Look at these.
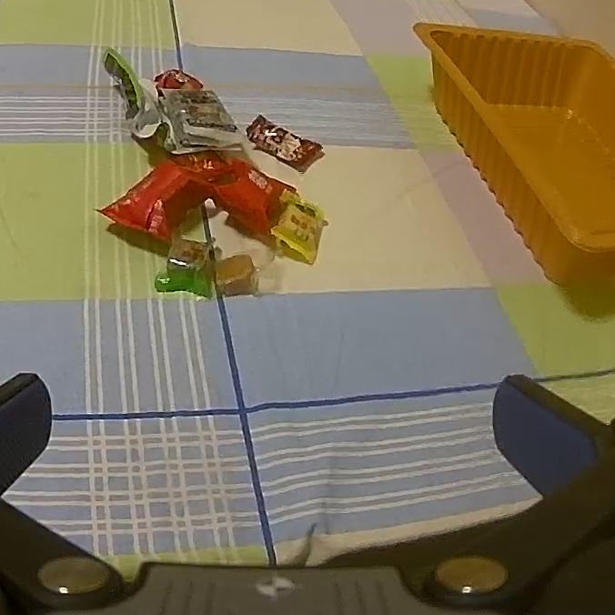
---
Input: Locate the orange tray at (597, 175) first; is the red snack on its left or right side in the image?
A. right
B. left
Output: B
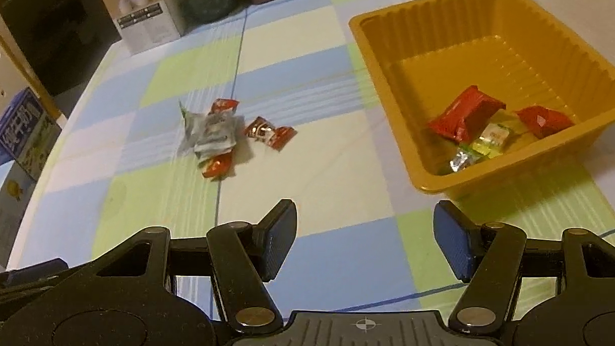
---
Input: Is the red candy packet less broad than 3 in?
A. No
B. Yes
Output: B
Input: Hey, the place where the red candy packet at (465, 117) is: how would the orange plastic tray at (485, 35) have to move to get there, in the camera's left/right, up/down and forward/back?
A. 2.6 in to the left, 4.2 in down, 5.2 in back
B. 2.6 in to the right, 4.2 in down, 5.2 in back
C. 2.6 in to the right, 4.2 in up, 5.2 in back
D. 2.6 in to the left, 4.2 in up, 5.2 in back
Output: A
